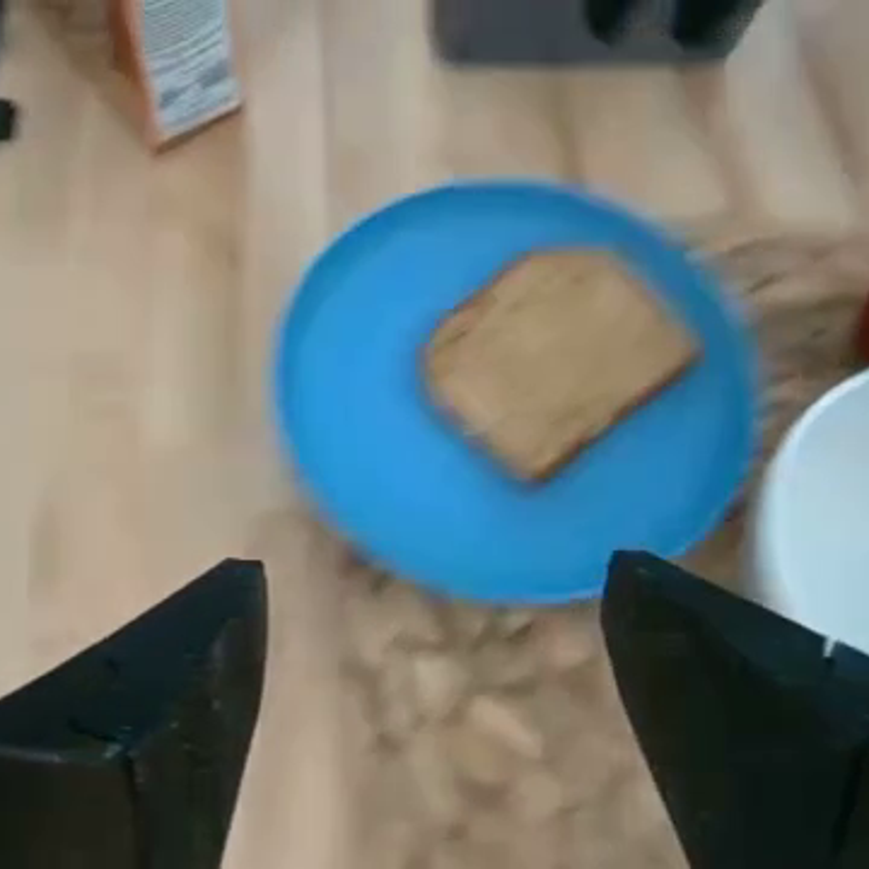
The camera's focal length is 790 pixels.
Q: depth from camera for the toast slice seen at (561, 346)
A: approximately 33.9 centimeters
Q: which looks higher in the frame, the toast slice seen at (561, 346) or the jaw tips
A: the toast slice seen at (561, 346)
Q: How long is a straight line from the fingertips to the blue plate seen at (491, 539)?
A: approximately 21.0 centimeters
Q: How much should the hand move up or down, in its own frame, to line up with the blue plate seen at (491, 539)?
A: 9.2 centimeters down
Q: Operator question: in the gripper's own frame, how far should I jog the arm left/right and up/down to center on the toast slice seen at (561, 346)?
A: 7.2 centimeters right / 2.5 centimeters down
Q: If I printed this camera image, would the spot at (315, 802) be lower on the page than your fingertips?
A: yes
